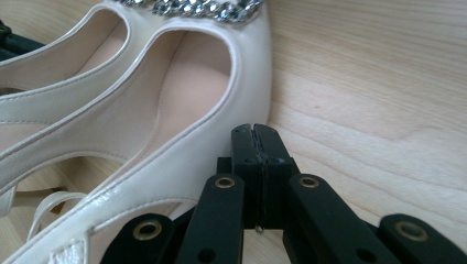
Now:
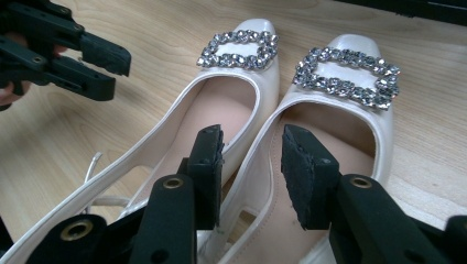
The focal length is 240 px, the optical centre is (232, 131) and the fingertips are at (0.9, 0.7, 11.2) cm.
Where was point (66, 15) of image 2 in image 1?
out of view
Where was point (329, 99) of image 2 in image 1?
[186, 22]
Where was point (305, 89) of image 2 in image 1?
[164, 18]
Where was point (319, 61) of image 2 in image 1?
out of view
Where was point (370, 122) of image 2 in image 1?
[225, 39]
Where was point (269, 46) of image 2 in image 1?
out of view
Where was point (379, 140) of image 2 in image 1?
[233, 56]
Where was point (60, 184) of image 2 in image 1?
out of view
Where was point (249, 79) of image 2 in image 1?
[121, 17]
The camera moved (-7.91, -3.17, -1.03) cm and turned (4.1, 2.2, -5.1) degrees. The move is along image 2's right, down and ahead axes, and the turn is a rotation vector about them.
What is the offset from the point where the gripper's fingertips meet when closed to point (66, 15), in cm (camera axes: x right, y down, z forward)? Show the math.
Same point in image 1: out of view, so can't triangulate
Depth ≈ 20.1 cm
Right of the camera ≈ -14.1 cm
Down from the camera ≈ -9.8 cm
Offset = (right, down, depth) - fingertips = (-14.1, -9.8, 20.1) - (0.9, 0.7, 11.2) = (-15.0, -10.5, 8.9) cm
Between the fingers? no
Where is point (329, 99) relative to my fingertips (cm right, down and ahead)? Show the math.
Same point in image 1: (186, 22)
Lens distortion: small
With the camera's turn undone = (186, 22) rotated by (-4.1, -2.2, 5.1) degrees = (187, 37)
Parallax in x = 187 - 329 = -142 px
Pixels from centre = 187 - 232 = -45 px
Depth = (focal length * move right - pixels from centre * move ahead) / parallax = (240 * (-7.91) - (-45) * (-1.03)) / (-142) = (-1898.4 - 46.35) / (-142) = -1944.75 / (-142) = 13.7 cm
Right of the camera = (x - centre x) * depth / focal length = (329 - 232) * 13.7 / 240 = 5.5 cm
Down from the camera = (y - centre y) * depth / focal length = (99 - 131) * 13.7 / 240 = -1.8 cm
Offset = (right, down, depth) - fingertips = (5.5, -1.8, 13.7) - (0.9, 0.7, 11.2) = (4.6, -2.5, 2.5) cm
Between the fingers? no
